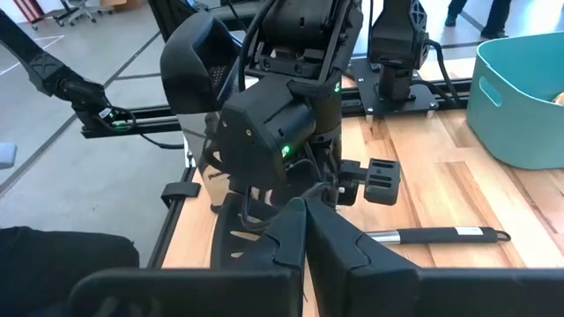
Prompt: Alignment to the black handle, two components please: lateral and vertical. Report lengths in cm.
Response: right by 19, then down by 14

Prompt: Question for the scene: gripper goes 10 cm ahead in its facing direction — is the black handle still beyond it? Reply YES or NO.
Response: YES.

